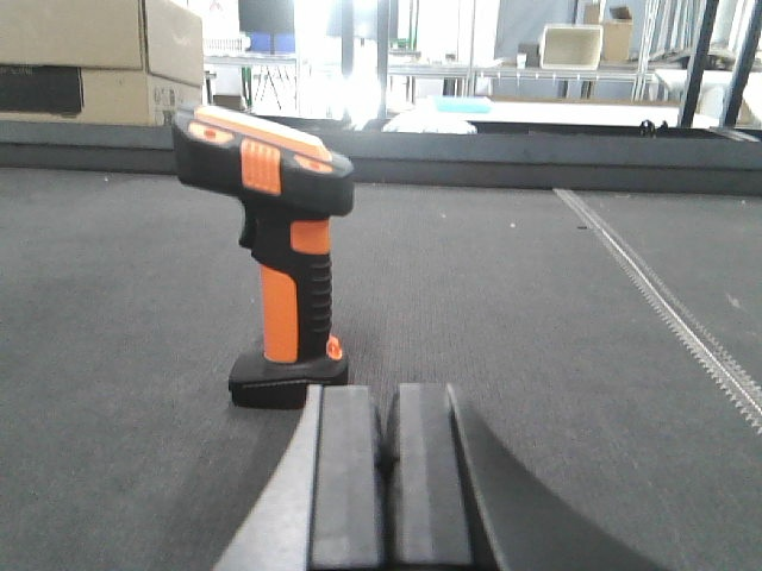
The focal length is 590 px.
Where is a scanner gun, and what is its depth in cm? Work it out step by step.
Pixel: (280, 250)
Edge pixels: (258, 117), (292, 408)
Apparent span = sqrt((292 - 258)^2 + (408 - 117)^2) = 293 px
True span ≈ 18.3 cm
Depth = focal length * true span / apparent span = 590 * 18.3 / 293 = 36.8 cm
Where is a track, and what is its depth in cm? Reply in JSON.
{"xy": [667, 303], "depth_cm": 55.7}
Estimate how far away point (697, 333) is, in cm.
50.2
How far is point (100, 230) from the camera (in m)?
0.725
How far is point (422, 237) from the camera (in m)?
0.728
